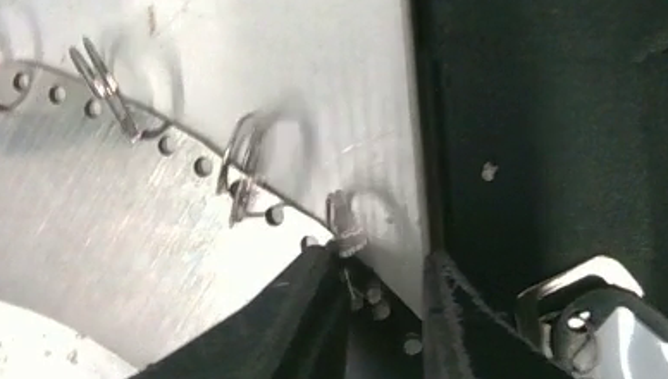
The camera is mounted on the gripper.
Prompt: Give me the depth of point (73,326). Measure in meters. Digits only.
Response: 0.173

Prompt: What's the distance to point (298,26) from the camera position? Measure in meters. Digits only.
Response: 0.157

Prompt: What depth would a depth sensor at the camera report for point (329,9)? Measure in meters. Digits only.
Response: 0.155

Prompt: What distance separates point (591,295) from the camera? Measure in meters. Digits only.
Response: 0.140

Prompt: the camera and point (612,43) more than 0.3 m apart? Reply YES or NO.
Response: NO

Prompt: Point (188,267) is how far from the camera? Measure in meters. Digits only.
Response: 0.165

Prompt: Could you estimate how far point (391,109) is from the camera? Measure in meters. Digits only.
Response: 0.152

